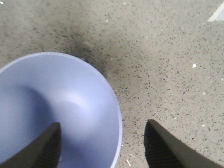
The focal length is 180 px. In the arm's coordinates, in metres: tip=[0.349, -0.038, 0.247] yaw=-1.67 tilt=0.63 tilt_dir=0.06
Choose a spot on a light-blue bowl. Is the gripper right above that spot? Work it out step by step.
Light-blue bowl: at (50, 115)
Spot straight below the gripper: (113, 134)
Error right in the image ≈ -0.085 m
Error up in the image ≈ 0.027 m
Image right, in the arm's axes = (cos(yaw), sin(yaw)) = (cos(-1.67), sin(-1.67)) = (-0.099, -0.995)
Image up, in the arm's axes = (-sin(yaw), cos(yaw)) = (0.995, -0.099)
Move = error right × image right + error up × image up = -0.085 × (-0.099, -0.995) + 0.027 × (0.995, -0.099) = (0.035, 0.082) m
New position = tip + move = (0.349, -0.038) + (0.035, 0.082) = (0.384, 0.044) m
Distance to move = √(0.035² + 0.082²) = 0.089 m
Lined up (within 0.02 m)? 0.089 ≥ 0.02, so no
